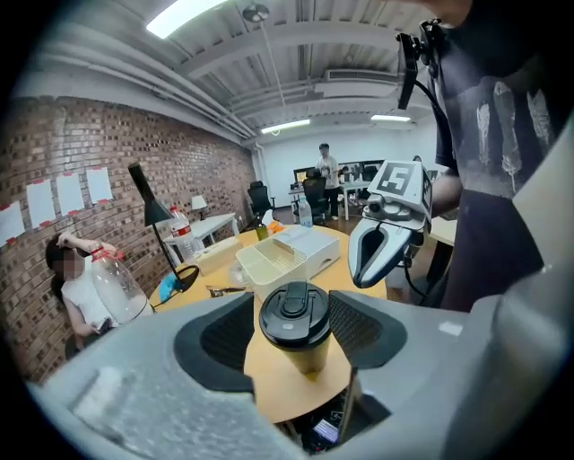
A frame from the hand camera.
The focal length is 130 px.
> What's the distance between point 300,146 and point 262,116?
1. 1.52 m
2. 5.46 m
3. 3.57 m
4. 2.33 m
1. 1.52 m
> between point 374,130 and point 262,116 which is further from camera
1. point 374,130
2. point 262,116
1. point 374,130
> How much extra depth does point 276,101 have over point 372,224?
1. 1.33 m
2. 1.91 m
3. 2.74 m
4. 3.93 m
2. 1.91 m
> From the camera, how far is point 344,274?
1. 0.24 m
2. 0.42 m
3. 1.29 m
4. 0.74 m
2. 0.42 m
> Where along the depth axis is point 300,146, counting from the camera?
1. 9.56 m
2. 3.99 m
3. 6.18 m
2. 3.99 m
